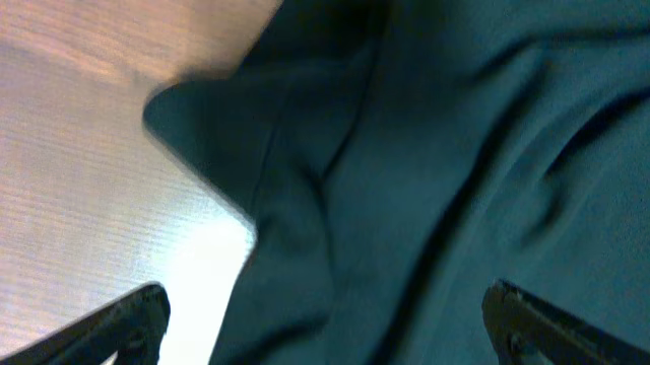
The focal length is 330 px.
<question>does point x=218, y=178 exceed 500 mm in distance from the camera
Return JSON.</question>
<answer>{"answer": false}</answer>
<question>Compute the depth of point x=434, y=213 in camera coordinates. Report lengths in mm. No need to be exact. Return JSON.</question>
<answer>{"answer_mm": 218}</answer>
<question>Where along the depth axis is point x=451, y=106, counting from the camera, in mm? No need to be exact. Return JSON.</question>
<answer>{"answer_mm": 212}</answer>
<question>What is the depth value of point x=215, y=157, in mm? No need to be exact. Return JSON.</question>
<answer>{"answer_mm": 197}</answer>
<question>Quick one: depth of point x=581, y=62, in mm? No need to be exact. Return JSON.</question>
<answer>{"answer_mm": 218}</answer>
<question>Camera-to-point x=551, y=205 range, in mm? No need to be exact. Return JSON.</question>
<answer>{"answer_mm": 227}</answer>
